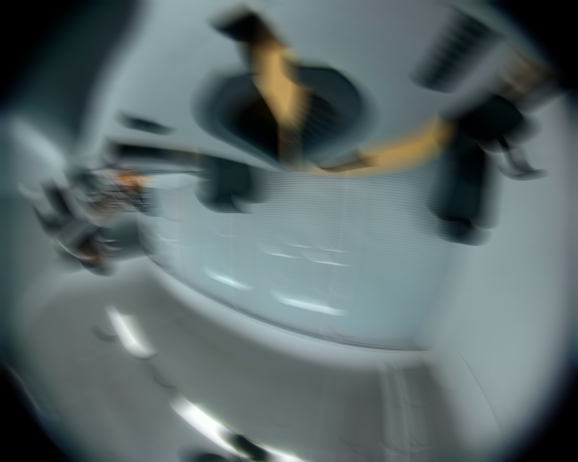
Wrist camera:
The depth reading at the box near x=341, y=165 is 0.7 meters.
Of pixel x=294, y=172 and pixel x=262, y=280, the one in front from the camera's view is pixel x=294, y=172.
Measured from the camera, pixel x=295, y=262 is 1.3 meters away.
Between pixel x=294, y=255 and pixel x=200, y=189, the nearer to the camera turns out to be pixel x=294, y=255.
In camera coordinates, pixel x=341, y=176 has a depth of 1.0 meters.
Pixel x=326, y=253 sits 1.2 meters from the camera.
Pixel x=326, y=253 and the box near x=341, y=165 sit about 0.7 meters from each other.
